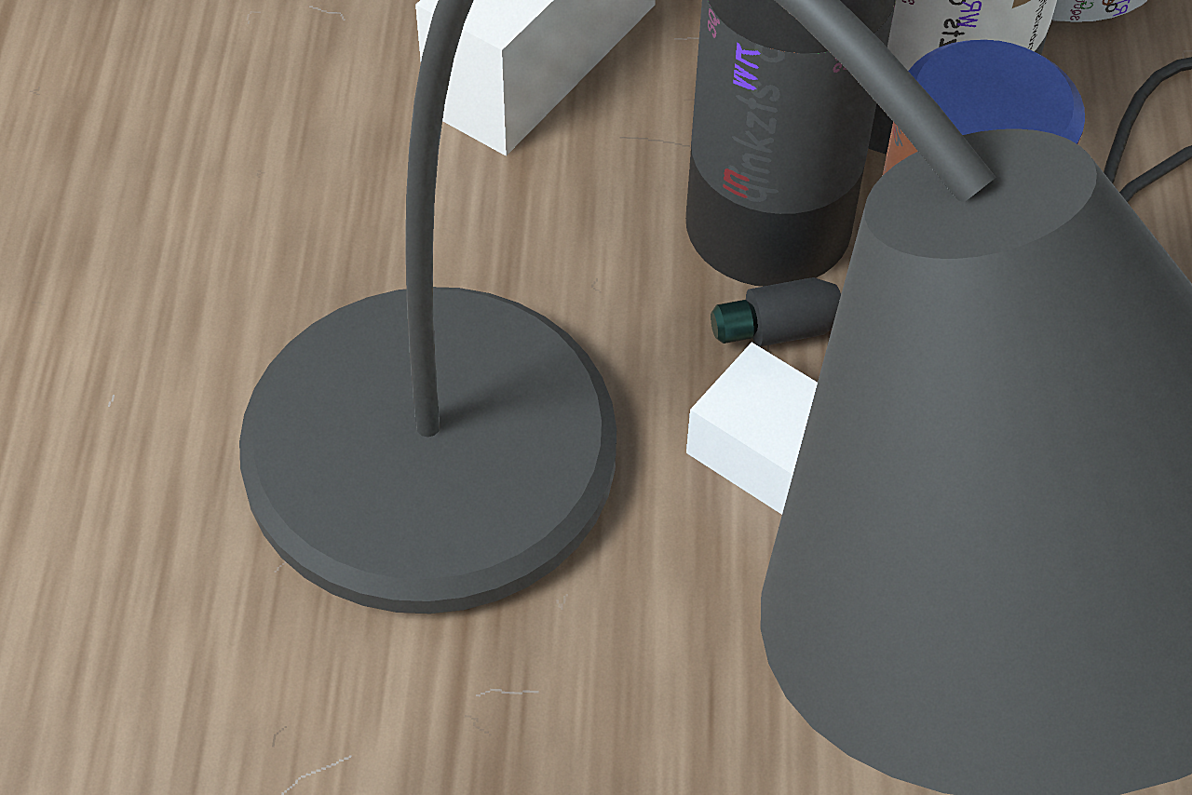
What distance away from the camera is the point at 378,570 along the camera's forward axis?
593 mm

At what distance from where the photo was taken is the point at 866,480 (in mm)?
345

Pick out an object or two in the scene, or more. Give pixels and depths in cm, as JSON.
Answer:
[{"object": "block", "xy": [753, 424], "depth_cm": 61.6}]

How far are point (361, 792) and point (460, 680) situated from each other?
1.80 inches

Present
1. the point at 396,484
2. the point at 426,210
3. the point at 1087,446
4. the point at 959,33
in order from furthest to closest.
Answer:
the point at 959,33 → the point at 396,484 → the point at 426,210 → the point at 1087,446

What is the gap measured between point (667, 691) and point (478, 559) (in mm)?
71

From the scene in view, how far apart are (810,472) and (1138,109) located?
415mm

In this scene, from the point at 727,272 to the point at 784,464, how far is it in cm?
9.9

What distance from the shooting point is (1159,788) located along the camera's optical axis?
1.886 feet

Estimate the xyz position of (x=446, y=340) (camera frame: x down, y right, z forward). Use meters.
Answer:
(-0.019, -0.050, 0.643)

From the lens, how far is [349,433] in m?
0.622

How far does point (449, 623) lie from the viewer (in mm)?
603

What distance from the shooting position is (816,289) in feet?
2.147

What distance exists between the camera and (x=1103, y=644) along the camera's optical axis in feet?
1.090

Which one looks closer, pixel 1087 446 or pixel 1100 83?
pixel 1087 446

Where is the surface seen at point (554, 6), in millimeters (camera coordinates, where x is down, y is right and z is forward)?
(-139, -15, 686)

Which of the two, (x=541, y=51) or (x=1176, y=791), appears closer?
(x=1176, y=791)

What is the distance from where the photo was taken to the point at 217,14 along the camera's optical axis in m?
0.754
